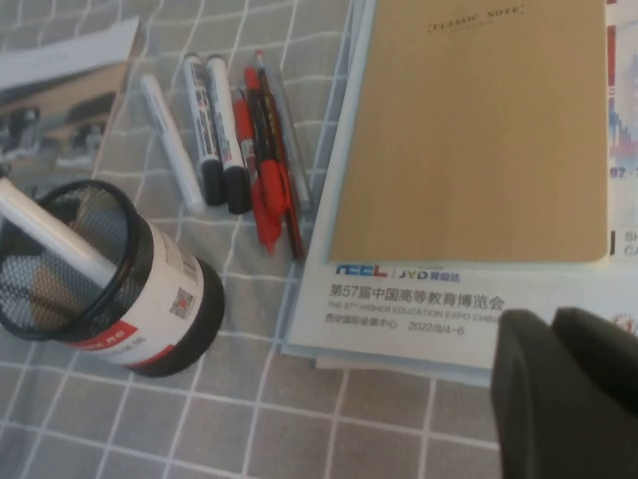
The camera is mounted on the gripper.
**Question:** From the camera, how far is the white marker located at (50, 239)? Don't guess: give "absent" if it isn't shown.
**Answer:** 32.4 centimetres

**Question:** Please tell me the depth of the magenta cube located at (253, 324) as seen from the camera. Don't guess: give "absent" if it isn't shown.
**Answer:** absent

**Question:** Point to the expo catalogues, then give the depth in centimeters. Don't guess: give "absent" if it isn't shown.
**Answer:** (399, 304), 32.2 centimetres

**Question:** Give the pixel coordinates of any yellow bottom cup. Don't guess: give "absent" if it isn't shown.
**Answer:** absent

